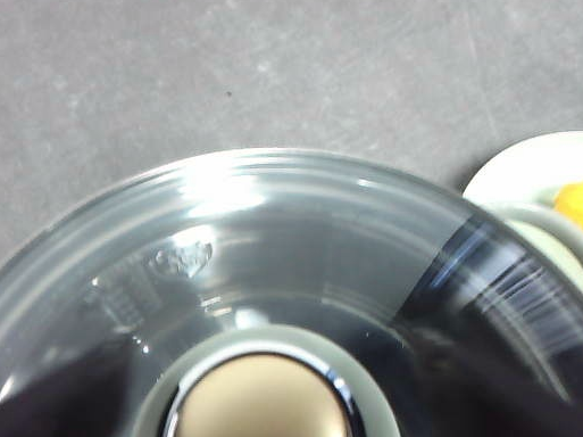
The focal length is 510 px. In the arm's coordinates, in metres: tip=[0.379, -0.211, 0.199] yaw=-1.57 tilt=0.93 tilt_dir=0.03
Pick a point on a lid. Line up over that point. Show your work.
Lid: at (327, 289)
Spot straight below the gripper: (276, 344)
Gap right in the image ~ 0.018 m
Gap up in the image ~ 0.044 m
Image right, in the arm's axes = (cos(yaw), sin(yaw)) = (cos(-1.57), sin(-1.57)) = (0.001, -1.000)
Image up, in the arm's axes = (-sin(yaw), cos(yaw)) = (1.000, 0.001)
Move = gap right * image right + gap up * image up = 0.018 * (0.001, -1.000) + 0.044 * (1.000, 0.001) = (0.044, -0.018) m
New position = tip + move = (0.379, -0.211) + (0.044, -0.018) = (0.423, -0.229) m
Distance to move = sqrt(0.044**2 + (-0.018)**2) = 0.048 m
Lined up before moving (within 0.02 m)? 0.048 >= 0.02, so no
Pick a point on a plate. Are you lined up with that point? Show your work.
Plate: at (530, 171)
Spot straight below the gripper: (276, 344)
Gap right in the image ~ 0.172 m
Gap up in the image ~ 0.191 m
Image right, in the arm's axes = (cos(yaw), sin(yaw)) = (cos(-1.57), sin(-1.57)) = (0.001, -1.000)
Image up, in the arm's axes = (-sin(yaw), cos(yaw)) = (1.000, 0.001)
Move = gap right * image right + gap up * image up = 0.172 * (0.001, -1.000) + 0.191 * (1.000, 0.001) = (0.191, -0.172) m
New position = tip + move = (0.379, -0.211) + (0.191, -0.172) = (0.570, -0.383) m
Distance to move = sqrt(0.191**2 + (-0.172)**2) = 0.257 m
Lined up (within 0.02 m)? 0.257 >= 0.02, so no
